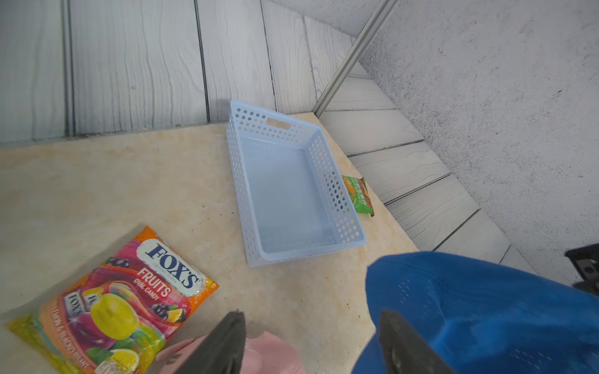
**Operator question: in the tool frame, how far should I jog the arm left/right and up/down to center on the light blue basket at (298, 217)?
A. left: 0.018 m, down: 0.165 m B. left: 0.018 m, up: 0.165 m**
A

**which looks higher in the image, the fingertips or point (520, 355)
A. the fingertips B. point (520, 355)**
A

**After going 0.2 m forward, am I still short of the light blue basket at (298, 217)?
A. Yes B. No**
A

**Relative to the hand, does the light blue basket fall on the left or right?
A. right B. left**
B

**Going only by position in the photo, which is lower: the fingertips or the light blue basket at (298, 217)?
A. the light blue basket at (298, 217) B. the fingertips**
B

